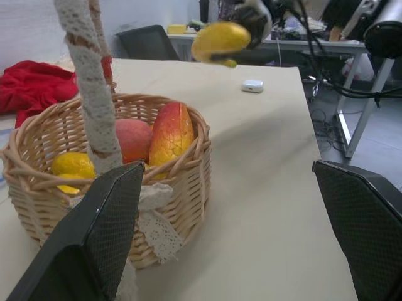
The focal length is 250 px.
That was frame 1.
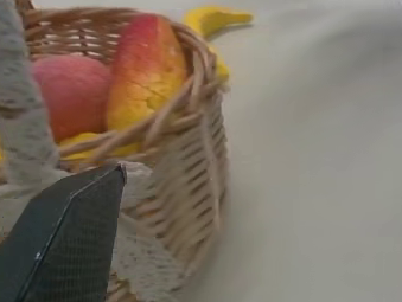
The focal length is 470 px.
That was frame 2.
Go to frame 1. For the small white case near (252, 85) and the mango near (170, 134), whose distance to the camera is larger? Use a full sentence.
Of the small white case near (252, 85) and the mango near (170, 134), the more distant from the viewpoint is the small white case.

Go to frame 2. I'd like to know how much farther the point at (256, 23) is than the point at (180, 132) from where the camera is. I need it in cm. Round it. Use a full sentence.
Relative to the camera, the point at (256, 23) is deeper than the point at (180, 132) by 33 cm.

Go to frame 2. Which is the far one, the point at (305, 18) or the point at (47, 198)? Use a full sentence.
Between the point at (305, 18) and the point at (47, 198), the greater distance from the camera belongs to the point at (305, 18).

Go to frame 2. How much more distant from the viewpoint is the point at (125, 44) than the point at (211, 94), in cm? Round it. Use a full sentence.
Relative to the point at (211, 94), the point at (125, 44) is further back by 6 cm.

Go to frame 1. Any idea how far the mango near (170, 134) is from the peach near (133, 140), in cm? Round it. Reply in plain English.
Straight-line distance, the mango near (170, 134) to the peach near (133, 140): 5 cm.

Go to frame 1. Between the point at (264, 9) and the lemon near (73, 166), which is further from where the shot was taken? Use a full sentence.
Comparing how far the lemon near (73, 166) and the point at (264, 9) are from the camera, the farther is the point at (264, 9).

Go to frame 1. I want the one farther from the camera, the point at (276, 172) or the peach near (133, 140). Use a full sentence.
Between the point at (276, 172) and the peach near (133, 140), the greater distance from the camera belongs to the point at (276, 172).

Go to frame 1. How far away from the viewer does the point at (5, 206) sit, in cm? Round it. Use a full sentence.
The range from the camera to the point at (5, 206) is 29 cm.

